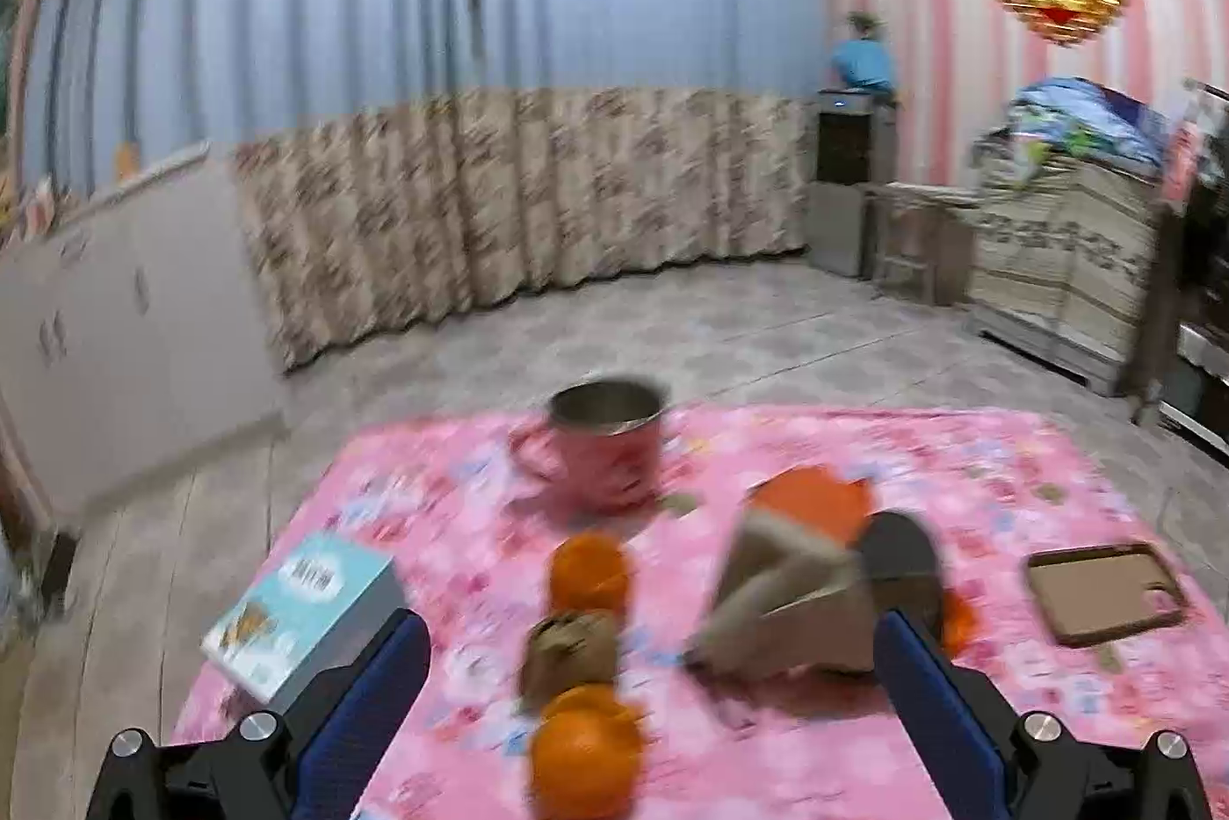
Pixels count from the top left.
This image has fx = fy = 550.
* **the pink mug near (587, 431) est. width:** 99 mm
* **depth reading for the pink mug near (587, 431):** 321 mm
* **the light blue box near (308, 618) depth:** 225 mm
